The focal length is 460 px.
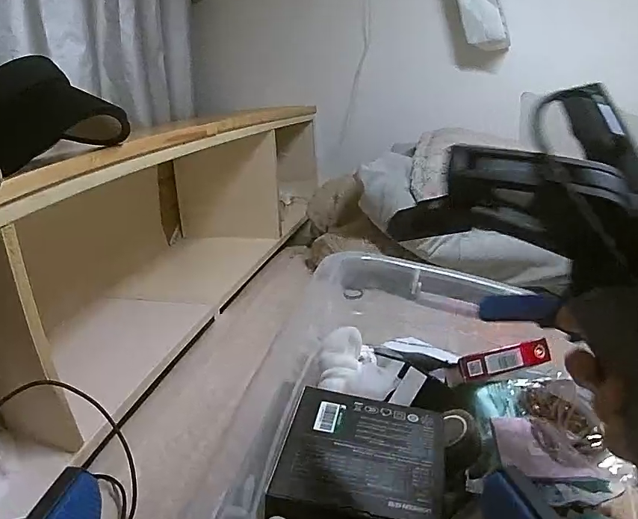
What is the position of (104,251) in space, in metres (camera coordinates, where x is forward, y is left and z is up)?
(0.802, 0.400, 0.026)

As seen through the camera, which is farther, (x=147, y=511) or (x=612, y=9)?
(x=612, y=9)

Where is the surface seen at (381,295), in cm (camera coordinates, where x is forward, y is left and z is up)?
(43.3, -5.9, -3.3)

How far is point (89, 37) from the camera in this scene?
0.751 metres

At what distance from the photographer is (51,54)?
0.661 m

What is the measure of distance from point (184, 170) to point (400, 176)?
48.2 centimetres

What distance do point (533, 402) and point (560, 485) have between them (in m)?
0.092

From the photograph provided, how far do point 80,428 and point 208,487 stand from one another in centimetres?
36.3

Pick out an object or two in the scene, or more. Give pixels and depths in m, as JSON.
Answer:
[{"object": "black visor", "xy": [22, 115], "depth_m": 0.354}, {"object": "black box", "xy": [367, 455], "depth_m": 0.251}, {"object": "wooden shelf", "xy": [116, 156], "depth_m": 0.454}, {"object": "red box", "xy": [504, 358], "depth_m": 0.366}]

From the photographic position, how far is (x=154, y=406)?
0.530m

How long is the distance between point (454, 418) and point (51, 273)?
25.37 inches

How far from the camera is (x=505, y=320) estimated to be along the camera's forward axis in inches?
11.11

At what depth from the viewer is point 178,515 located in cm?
37.1

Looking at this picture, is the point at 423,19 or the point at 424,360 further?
the point at 423,19

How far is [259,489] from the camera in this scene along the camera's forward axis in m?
0.218

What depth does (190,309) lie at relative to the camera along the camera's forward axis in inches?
28.01

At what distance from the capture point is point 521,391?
336mm

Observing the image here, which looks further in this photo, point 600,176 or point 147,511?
point 147,511
